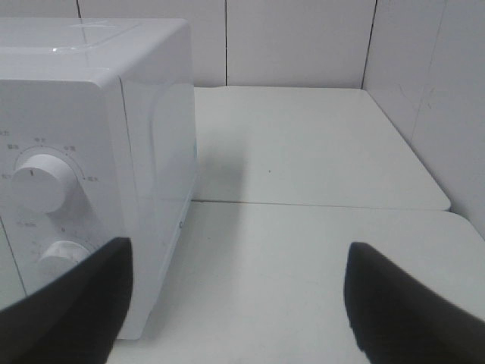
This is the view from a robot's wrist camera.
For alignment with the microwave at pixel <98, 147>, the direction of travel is left.
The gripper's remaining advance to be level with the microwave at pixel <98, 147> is 143 millimeters.
